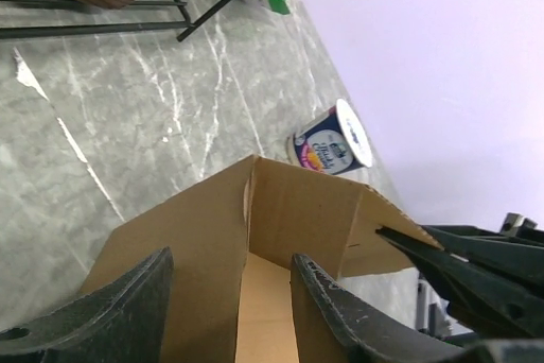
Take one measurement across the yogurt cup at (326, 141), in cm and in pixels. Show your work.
Real size ≈ 5.9 cm
Endpoints: (312, 122), (349, 171)
Size in pixels = √((349 − 312)² + (171 − 122)²) = 61 px
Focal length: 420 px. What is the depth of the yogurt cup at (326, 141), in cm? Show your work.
Depth = focal length × real size / size in pixels = 420 × 5.9 / 61 = 40.6 cm
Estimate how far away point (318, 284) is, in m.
0.109
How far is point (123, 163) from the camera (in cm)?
23.4
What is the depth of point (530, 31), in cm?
62.1
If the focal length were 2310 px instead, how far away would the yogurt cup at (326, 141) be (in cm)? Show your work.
Depth = focal length × real size / size in pixels = 2310 × 5.9 / 61 = 223.4 cm
